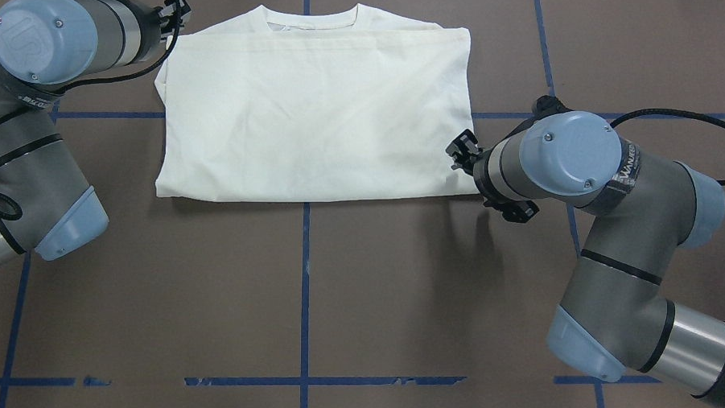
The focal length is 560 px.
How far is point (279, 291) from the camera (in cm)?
79.8
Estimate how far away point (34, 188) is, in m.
0.541
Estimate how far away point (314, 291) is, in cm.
79.6
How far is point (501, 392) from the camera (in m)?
0.758
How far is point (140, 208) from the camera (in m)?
0.847
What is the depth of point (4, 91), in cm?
52.4
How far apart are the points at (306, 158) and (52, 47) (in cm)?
43.6
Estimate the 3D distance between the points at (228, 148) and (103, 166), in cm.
19.6
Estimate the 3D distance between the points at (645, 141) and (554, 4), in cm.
28.2
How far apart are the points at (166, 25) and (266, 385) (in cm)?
48.6
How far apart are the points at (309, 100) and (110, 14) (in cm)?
38.8
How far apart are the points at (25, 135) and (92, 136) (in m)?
0.358
